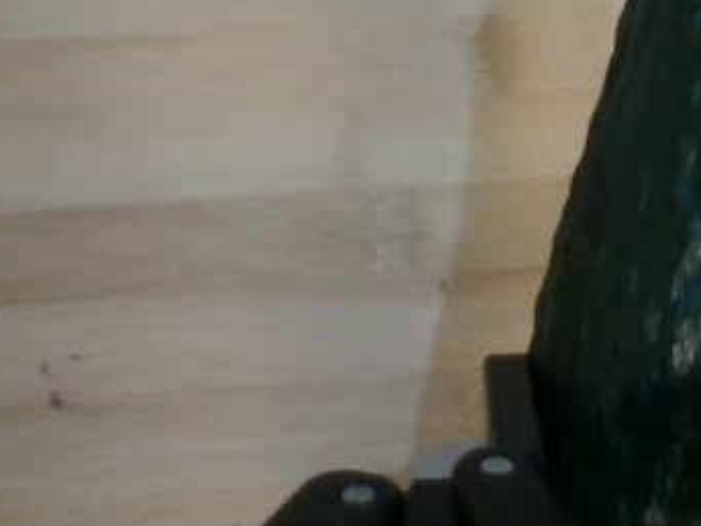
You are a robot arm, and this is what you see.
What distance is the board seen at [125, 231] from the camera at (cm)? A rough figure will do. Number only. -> 32
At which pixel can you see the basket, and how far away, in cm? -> No basket in view
